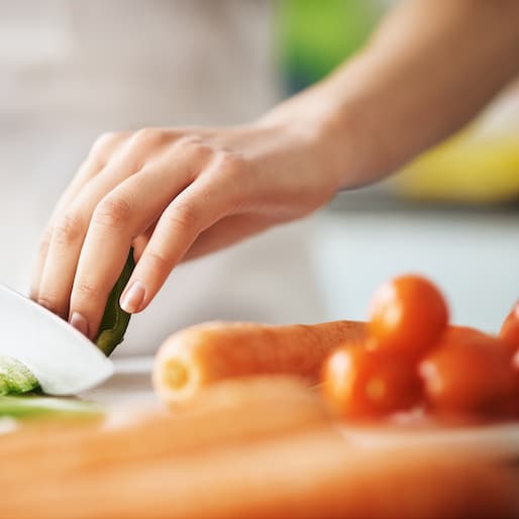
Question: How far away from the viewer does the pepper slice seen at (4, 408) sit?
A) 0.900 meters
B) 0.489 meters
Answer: B)

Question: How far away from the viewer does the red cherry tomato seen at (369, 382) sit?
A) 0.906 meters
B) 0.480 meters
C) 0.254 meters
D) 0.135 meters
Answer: B)

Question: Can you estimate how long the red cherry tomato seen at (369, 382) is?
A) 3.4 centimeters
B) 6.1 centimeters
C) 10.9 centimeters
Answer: A)

